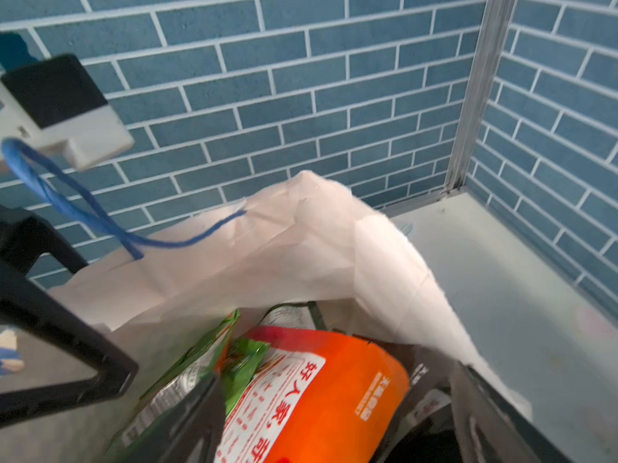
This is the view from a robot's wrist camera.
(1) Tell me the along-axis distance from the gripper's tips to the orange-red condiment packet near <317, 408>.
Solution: Roughly 1.7 in.
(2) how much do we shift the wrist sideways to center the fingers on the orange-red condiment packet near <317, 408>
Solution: Left: 0.3 in.
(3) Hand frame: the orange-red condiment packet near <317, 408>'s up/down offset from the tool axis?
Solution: Down: 3.4 in.
